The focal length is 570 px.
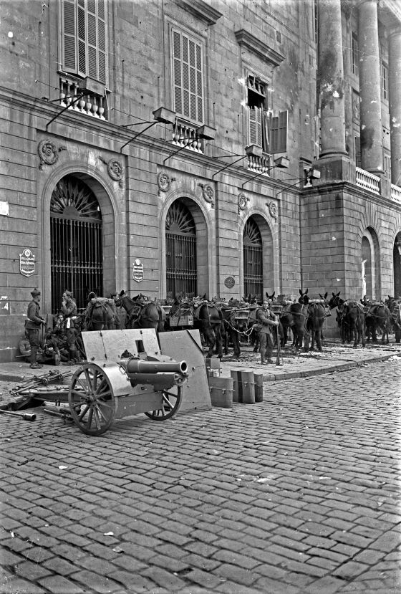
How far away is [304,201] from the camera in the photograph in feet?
91.1

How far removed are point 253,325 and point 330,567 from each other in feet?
38.4

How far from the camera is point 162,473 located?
534 centimetres

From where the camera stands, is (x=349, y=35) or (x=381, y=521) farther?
(x=349, y=35)

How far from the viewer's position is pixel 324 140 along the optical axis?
2736cm

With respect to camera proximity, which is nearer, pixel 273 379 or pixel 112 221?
pixel 273 379

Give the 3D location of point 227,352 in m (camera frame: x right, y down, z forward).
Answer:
(0.84, 1.72, 17.62)

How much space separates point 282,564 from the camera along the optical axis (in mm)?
3479

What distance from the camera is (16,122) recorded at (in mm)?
14906

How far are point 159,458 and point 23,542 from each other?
217 centimetres

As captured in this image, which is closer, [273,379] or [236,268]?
[273,379]

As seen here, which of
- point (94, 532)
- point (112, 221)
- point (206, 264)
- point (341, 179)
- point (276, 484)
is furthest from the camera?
point (341, 179)

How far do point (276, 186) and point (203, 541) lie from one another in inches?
922

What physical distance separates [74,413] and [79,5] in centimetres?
1429

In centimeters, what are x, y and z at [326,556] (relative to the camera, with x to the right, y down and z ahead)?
(79, 163, 356)

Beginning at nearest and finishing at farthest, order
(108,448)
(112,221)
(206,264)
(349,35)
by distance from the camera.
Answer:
(108,448) < (112,221) < (206,264) < (349,35)

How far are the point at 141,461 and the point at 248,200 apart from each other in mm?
19611

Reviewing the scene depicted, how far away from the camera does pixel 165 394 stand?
8062 millimetres

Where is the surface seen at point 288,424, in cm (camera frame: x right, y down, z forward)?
(116, 168, 746)

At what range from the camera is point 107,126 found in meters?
17.4

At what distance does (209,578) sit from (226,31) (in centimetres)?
2368

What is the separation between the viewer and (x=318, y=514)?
424 centimetres

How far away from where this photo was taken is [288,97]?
1086 inches
